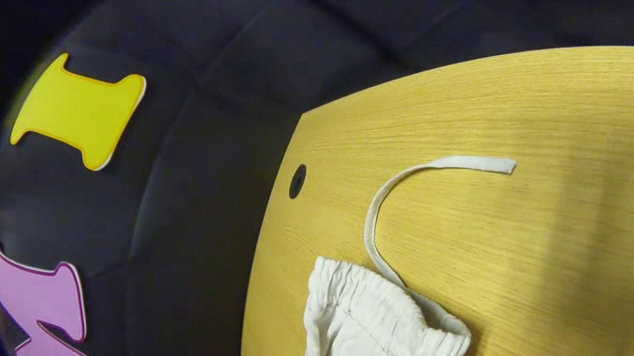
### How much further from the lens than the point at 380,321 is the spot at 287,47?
14.7in

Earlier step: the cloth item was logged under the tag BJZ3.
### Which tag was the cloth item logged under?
BJZ3

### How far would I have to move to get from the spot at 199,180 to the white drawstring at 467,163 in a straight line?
16.9in

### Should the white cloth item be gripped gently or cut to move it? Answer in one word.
Gently

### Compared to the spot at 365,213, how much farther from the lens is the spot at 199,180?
9.1in

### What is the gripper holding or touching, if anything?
Nothing that can be seen

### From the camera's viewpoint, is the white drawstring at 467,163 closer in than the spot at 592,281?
no

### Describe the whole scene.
A white gathered cloth item with a long strap or cord lies on a light wood-grain table that has a small dark round fitting near its edge. Beyond the table is a dark, black-looking background. On the left are a yellow cut-out shape and a pink-purple one, which look like large letters.

